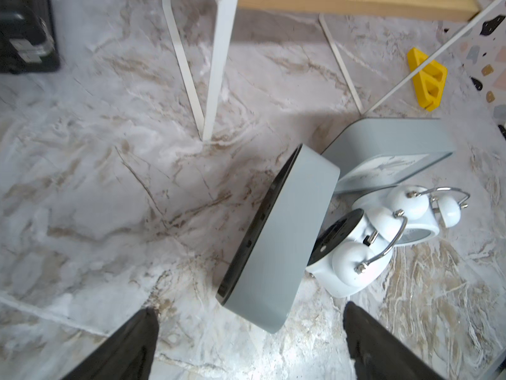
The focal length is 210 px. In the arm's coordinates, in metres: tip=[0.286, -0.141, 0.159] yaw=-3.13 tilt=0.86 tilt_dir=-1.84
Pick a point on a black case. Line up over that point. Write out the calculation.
Black case: pixel (2, 32)
Where the gripper would land: (227, 305)
Error right in the picture ~ -0.200 m
Error up in the picture ~ 0.207 m
Picture right, in the arm's axes = (cos(yaw), sin(yaw)) = (cos(-3.13), sin(-3.13)) = (-1.000, -0.012)
Picture up, in the arm's axes = (-sin(yaw), cos(yaw)) = (0.012, -1.000)
Move = error right * picture right + error up * picture up = -0.200 * (-1.000, -0.012) + 0.207 * (0.012, -1.000) = (0.202, -0.205) m
New position = tip + move = (0.286, -0.141) + (0.202, -0.205) = (0.488, -0.346) m
Distance to move = sqrt(0.202**2 + (-0.205)**2) = 0.288 m
Lined up before moving (within 0.02 m)? 0.288 >= 0.02, so no
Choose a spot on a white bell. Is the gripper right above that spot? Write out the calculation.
White bell: pixel (416, 205)
Where the gripper would land: (227, 305)
Error right in the picture ~ 0.185 m
Error up in the picture ~ 0.079 m
Picture right, in the arm's axes = (cos(yaw), sin(yaw)) = (cos(-3.13), sin(-3.13)) = (-1.000, -0.012)
Picture up, in the arm's axes = (-sin(yaw), cos(yaw)) = (0.012, -1.000)
Move = error right * picture right + error up * picture up = 0.185 * (-1.000, -0.012) + 0.079 * (0.012, -1.000) = (-0.184, -0.081) m
New position = tip + move = (0.286, -0.141) + (-0.184, -0.081) = (0.102, -0.222) m
Distance to move = sqrt((-0.184)**2 + (-0.081)**2) = 0.201 m
Lined up (within 0.02 m)? 0.201 >= 0.02, so no
